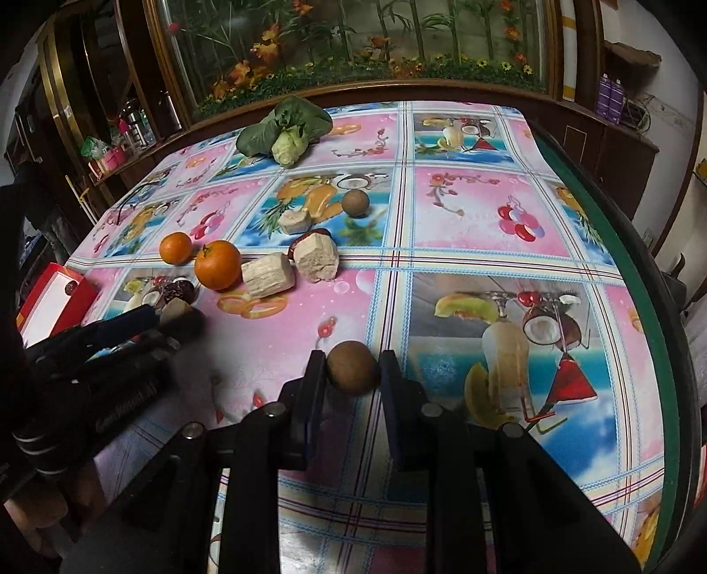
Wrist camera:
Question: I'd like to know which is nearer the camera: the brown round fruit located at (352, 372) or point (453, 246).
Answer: the brown round fruit located at (352, 372)

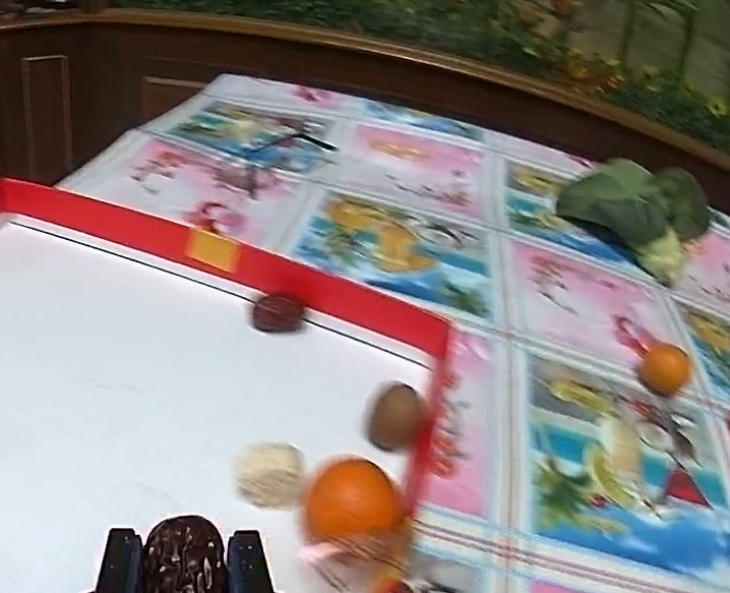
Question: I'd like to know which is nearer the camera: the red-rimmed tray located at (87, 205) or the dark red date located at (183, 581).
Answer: the dark red date

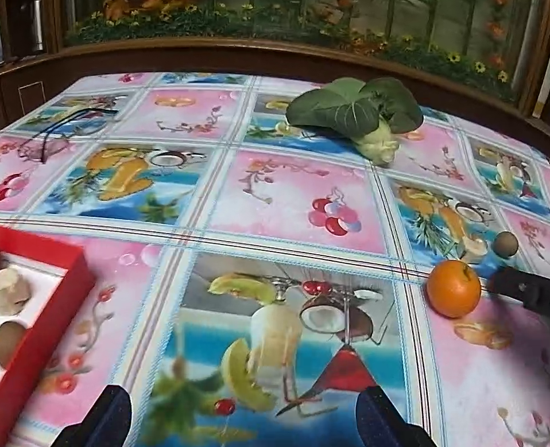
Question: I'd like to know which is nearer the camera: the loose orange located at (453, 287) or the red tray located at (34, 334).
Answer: the red tray

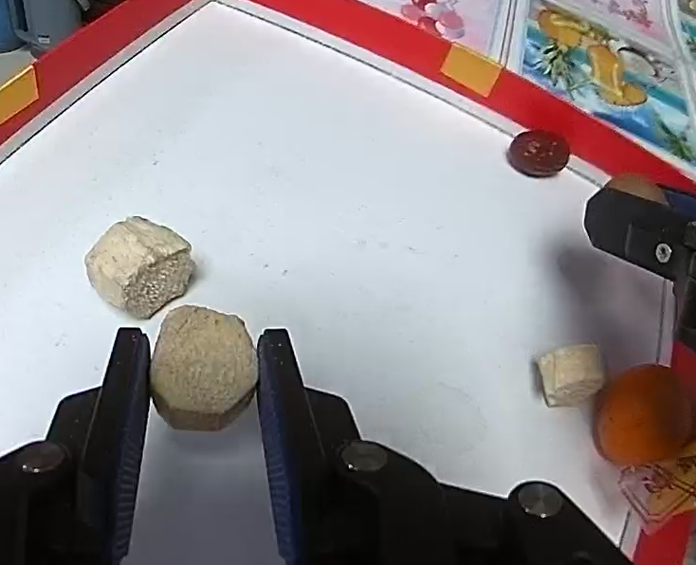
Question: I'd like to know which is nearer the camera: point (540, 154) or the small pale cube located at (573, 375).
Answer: the small pale cube located at (573, 375)

